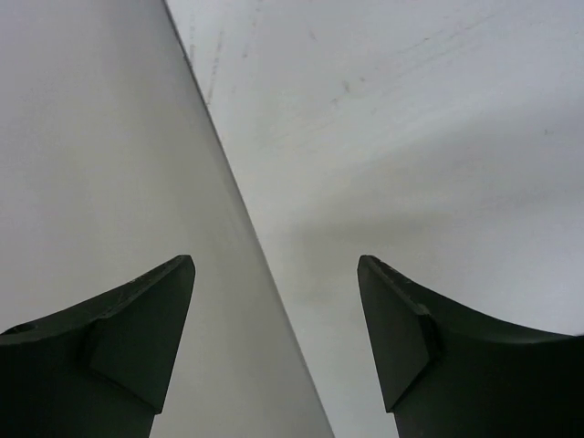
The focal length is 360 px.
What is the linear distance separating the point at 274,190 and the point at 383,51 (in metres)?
0.119

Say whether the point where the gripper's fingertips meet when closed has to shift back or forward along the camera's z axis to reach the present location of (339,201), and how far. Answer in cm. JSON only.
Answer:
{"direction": "forward", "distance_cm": 7.2}

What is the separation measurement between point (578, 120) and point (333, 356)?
8.32 inches

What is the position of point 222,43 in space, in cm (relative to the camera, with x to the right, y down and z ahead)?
(-4.5, -12.8, 25.0)

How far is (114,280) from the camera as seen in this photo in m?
0.280

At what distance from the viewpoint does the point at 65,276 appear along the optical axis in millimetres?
256

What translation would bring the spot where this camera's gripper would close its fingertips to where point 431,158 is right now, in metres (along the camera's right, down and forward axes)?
(0.077, -0.049, 0.025)

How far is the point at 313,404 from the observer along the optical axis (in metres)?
0.326

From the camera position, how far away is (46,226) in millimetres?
255

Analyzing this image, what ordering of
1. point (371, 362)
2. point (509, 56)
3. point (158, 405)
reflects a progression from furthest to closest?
1. point (371, 362)
2. point (509, 56)
3. point (158, 405)

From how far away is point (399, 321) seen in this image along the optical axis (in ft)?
0.314

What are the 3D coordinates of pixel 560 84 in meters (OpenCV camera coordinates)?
(0.104, -0.053, 0.133)

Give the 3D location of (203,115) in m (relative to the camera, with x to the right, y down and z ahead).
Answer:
(-0.075, -0.099, 0.324)

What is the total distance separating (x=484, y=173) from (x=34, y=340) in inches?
6.77

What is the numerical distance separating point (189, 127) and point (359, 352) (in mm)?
253

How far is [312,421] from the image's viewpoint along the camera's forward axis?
1.092 ft

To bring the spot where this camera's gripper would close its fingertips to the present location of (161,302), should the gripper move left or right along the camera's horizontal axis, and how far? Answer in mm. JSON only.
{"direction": "left", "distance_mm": 35}

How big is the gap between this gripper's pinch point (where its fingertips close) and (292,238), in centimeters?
11.4

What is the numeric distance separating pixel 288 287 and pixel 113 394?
0.204 metres

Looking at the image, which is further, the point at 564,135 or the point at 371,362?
the point at 371,362

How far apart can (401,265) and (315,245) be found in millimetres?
64

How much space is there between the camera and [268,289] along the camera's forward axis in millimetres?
320

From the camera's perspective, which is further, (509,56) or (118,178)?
(118,178)

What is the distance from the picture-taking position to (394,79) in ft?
0.573

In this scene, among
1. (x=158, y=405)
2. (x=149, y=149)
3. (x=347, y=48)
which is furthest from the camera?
(x=149, y=149)

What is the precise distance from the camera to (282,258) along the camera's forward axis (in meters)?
0.277

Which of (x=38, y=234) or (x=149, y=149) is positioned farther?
(x=149, y=149)
